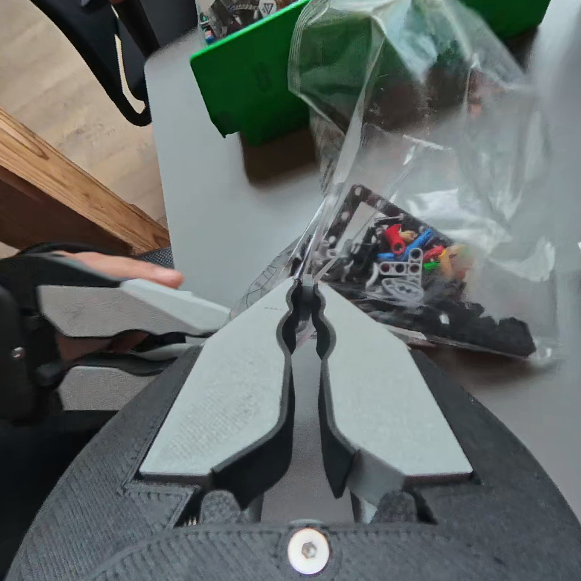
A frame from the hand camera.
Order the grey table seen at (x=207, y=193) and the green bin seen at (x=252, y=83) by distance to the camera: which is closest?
the green bin
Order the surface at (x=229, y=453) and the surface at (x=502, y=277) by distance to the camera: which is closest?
the surface at (x=229, y=453)
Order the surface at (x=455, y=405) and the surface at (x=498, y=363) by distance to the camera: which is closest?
the surface at (x=455, y=405)
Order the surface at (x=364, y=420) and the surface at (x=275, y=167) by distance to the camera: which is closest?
the surface at (x=364, y=420)
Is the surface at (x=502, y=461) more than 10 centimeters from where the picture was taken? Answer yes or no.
no
